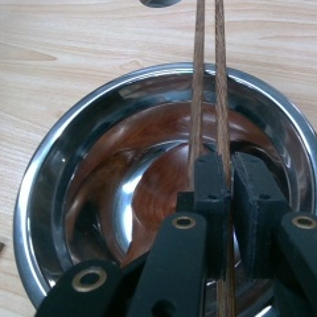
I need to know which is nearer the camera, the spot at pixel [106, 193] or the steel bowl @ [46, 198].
The steel bowl @ [46, 198], by the look of it.
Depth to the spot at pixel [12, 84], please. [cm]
26.2cm.
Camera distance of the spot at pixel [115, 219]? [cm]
I'd say 16.2cm.
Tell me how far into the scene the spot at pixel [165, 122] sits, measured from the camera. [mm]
Approximately 168mm.
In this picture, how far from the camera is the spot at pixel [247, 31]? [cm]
Roughly 22.7cm from the viewpoint.
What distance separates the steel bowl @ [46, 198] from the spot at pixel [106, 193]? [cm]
Looks like 3.3cm.
